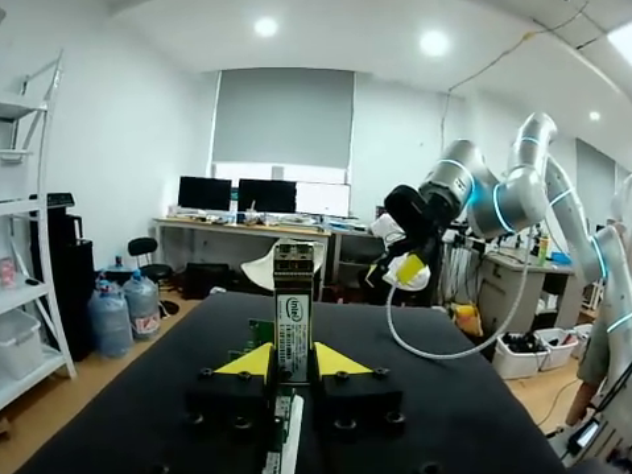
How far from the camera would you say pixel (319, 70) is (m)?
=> From where the picture was taken, pixel (319, 70) is about 2.88 m away.
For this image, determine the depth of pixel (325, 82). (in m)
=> The z-distance from the camera to pixel (325, 82) is 2.90 m.
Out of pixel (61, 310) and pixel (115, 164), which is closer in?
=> Weighing pixel (61, 310) against pixel (115, 164) for camera distance, the nearer is pixel (61, 310).
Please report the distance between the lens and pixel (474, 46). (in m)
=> From the lens, pixel (474, 46) is about 1.71 m away.
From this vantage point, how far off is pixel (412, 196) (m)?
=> Pixel (412, 196) lies at roughly 0.43 m from the camera.
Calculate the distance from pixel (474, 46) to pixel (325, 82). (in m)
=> Going straight from pixel (474, 46) to pixel (325, 82) covers 1.76 m.
